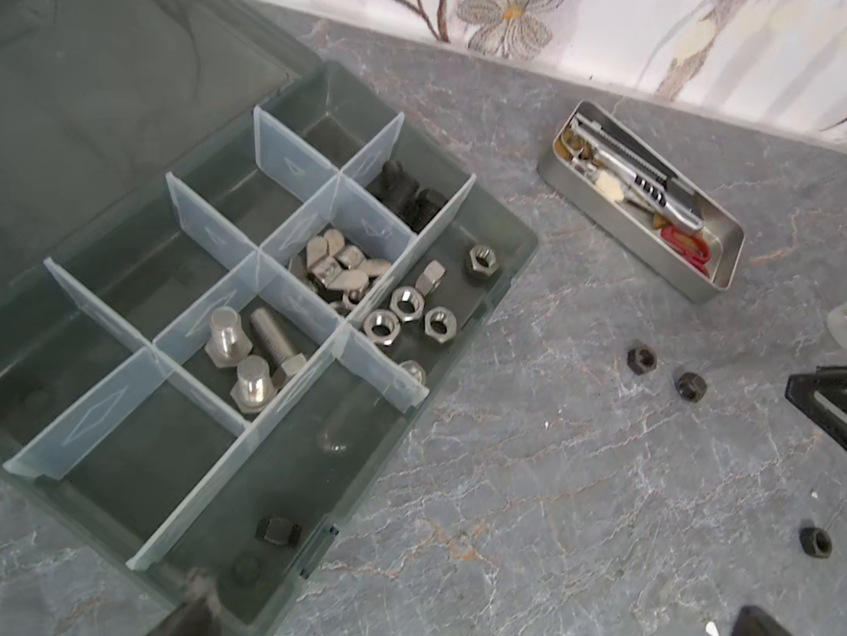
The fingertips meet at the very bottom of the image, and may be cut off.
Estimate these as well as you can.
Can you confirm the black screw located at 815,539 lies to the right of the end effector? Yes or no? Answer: Yes.
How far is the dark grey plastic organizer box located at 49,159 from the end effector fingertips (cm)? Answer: 37.8 cm.
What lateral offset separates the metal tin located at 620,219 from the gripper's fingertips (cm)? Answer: 13.7 cm right.
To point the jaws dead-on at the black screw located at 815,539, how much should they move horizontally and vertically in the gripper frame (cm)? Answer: 28.4 cm right; 24.0 cm down.
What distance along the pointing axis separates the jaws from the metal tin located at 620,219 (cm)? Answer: 38.3 cm.
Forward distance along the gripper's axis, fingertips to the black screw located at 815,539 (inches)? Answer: 9.4 in.
